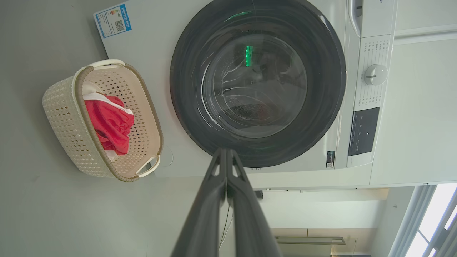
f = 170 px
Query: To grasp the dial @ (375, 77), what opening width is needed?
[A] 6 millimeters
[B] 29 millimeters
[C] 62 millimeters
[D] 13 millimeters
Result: [C]
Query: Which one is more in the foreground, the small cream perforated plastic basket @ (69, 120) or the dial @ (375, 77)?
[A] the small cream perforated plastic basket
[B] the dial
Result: [A]
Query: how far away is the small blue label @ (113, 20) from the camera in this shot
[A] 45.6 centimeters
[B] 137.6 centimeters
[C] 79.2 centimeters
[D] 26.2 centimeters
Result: [A]
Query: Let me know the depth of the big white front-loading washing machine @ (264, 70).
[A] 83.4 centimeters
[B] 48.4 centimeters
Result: [B]
